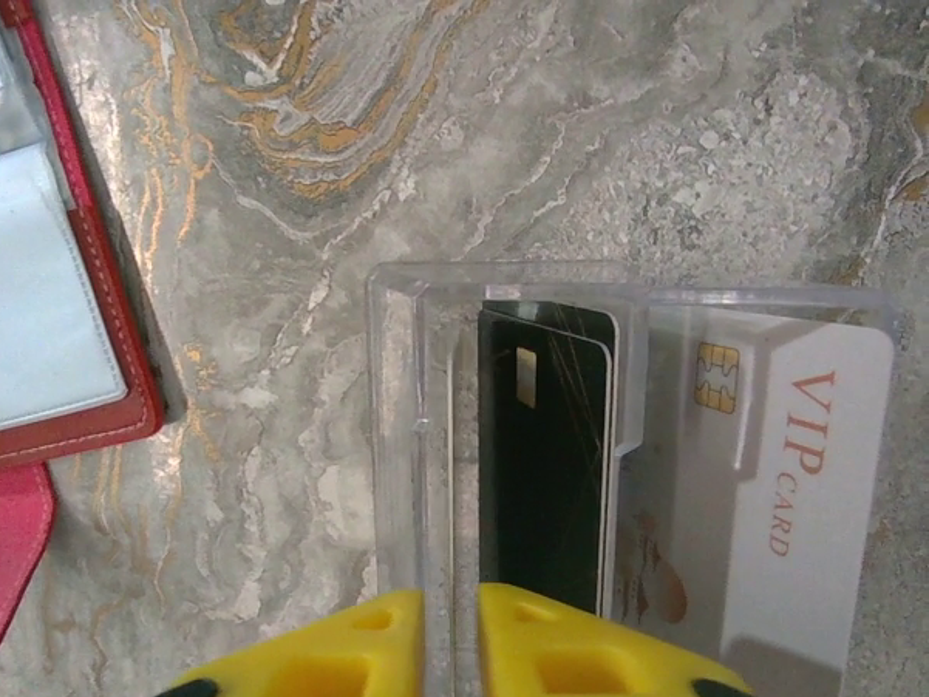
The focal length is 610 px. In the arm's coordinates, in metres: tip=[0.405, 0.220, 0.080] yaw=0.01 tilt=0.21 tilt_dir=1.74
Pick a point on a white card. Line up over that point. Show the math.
White card: at (782, 495)
Where the gripper would land: (449, 452)
Gap right in the picture: about 0.053 m
Gap up in the picture: about 0.014 m, after correcting for the viewing angle (in raw pixels, the point is below the landing spot)
Picture right, in the arm's axes = (cos(yaw), sin(yaw)) = (cos(0.01), sin(0.01)) = (1.000, 0.010)
Picture up, in the arm's axes = (-sin(yaw), cos(yaw)) = (-0.010, 1.000)
Move = gap right * picture right + gap up * picture up = 0.053 * (1.000, 0.010) + 0.014 * (-0.010, 1.000) = (0.053, 0.015) m
Goal = tip + move = (0.405, 0.220) + (0.053, 0.015) = (0.458, 0.235) m
Length of the move = sqrt(0.053^2 + 0.015^2) = 0.055 m
Lined up before the move (within 0.02 m)? 0.055 >= 0.02, so no
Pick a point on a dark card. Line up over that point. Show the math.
Dark card: at (543, 464)
Where the gripper would land: (449, 452)
Gap right in the picture: about 0.018 m
Gap up in the picture: about 0.012 m
Picture right, in the arm's axes = (cos(yaw), sin(yaw)) = (cos(0.01), sin(0.01)) = (1.000, 0.010)
Picture up, in the arm's axes = (-sin(yaw), cos(yaw)) = (-0.010, 1.000)
Move = gap right * picture right + gap up * picture up = 0.018 * (1.000, 0.010) + 0.012 * (-0.010, 1.000) = (0.018, 0.012) m
Goal = tip + move = (0.405, 0.220) + (0.018, 0.012) = (0.423, 0.232) m
Length of the move = sqrt(0.018^2 + 0.012^2) = 0.022 m
Lined up before the move (within 0.02 m)? 0.022 >= 0.02, so no
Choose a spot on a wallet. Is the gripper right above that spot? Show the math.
Wallet: at (17, 278)
Where the gripper would land: (449, 452)
Gap right in the picture: about -0.106 m
Gap up in the picture: about 0.047 m
Picture right, in the arm's axes = (cos(yaw), sin(yaw)) = (cos(0.01), sin(0.01)) = (1.000, 0.010)
Picture up, in the arm's axes = (-sin(yaw), cos(yaw)) = (-0.010, 1.000)
Move = gap right * picture right + gap up * picture up = -0.106 * (1.000, 0.010) + 0.047 * (-0.010, 1.000) = (-0.106, 0.046) m
Goal = tip + move = (0.405, 0.220) + (-0.106, 0.046) = (0.299, 0.266) m
Length of the move = sqrt((-0.106)^2 + 0.046^2) = 0.116 m
Lined up (within 0.02 m)? 0.116 >= 0.02, so no
